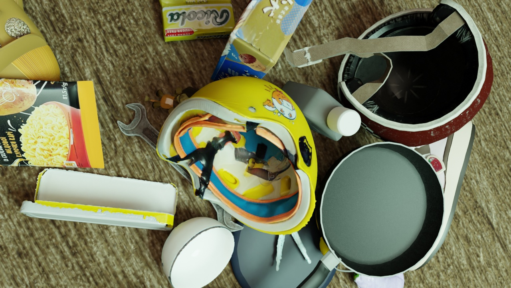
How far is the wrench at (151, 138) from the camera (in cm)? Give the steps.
Edge pixels: (126, 104), (230, 231)
True span across the view: about 26.7 cm
Span in pixels = sqrt((230 - 126)^2 + (231 - 104)^2) = 164 px
Focal length: about 370 px
Depth = focal length * true span / span in pixels = 370 * 26.7 / 164 = 60.2 cm
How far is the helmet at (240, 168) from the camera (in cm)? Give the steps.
Edge pixels: (157, 153), (316, 153)
True span across the view: about 23.1 cm
Span in pixels = 316 - 157 = 159 px
Depth = focal length * true span / span in pixels = 370 * 23.1 / 159 = 53.8 cm
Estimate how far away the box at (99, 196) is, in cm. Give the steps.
Edge pixels: (22, 202), (173, 217)
True span across the view: about 22.5 cm
Span in pixels = sqrt((173 - 22)^2 + (217 - 202)^2) = 152 px
Depth = focal length * true span / span in pixels = 370 * 22.5 / 152 = 54.8 cm
